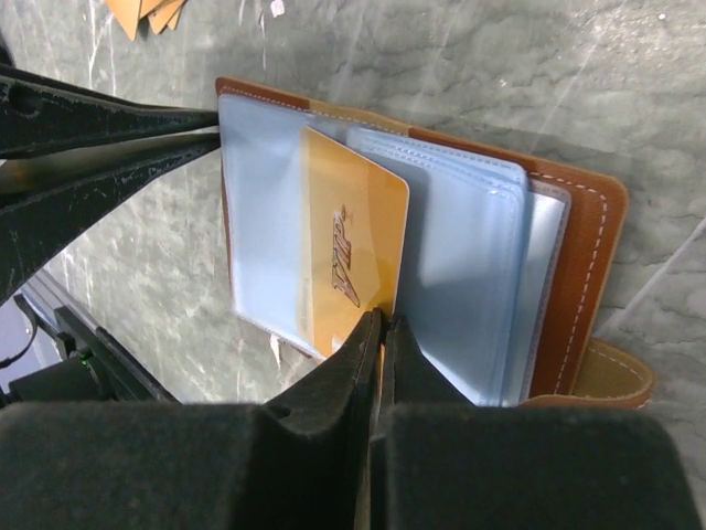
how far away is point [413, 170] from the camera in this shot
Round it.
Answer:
Approximately 13 centimeters
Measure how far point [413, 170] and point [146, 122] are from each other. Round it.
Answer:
Approximately 9 centimeters
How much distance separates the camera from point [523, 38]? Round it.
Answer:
Approximately 10 centimeters
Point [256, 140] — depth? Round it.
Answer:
Approximately 17 centimeters
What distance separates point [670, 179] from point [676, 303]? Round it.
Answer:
Approximately 3 centimeters
